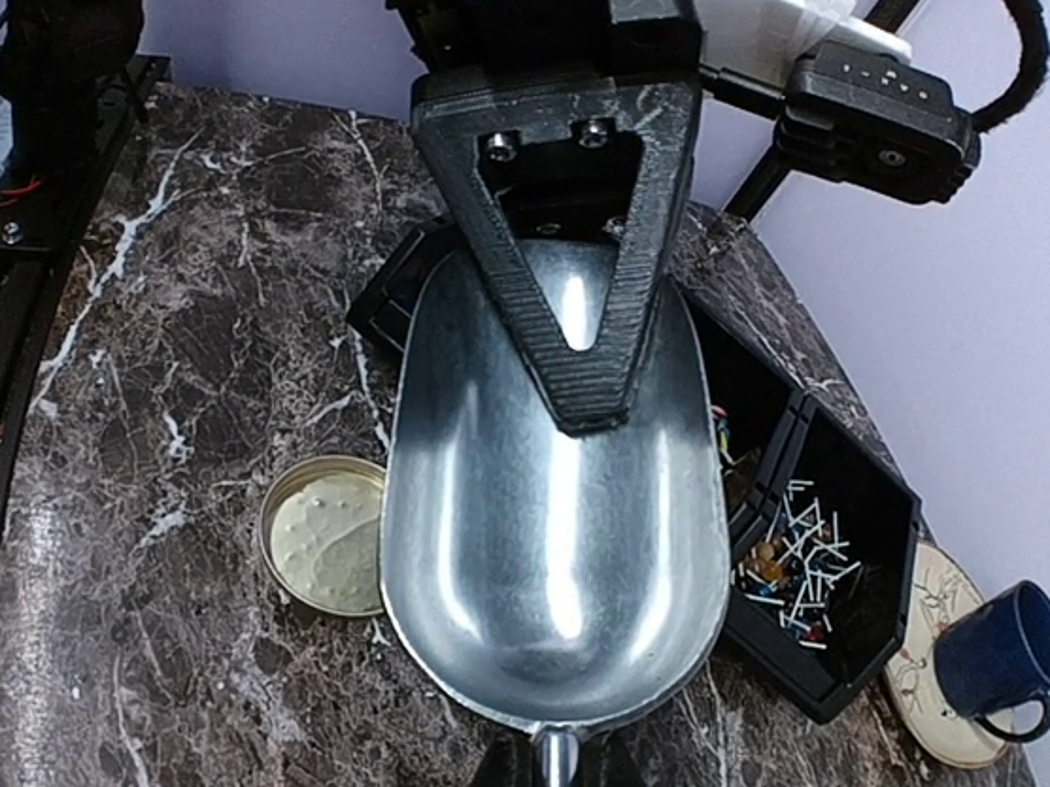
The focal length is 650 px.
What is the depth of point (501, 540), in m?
0.114
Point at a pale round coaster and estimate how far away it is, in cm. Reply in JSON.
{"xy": [947, 597], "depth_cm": 48.0}
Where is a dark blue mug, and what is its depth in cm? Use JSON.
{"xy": [1007, 655], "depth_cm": 36.0}
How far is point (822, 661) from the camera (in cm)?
36.4
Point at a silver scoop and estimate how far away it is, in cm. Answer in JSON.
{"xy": [554, 565], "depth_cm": 11.4}
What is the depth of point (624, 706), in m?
0.095
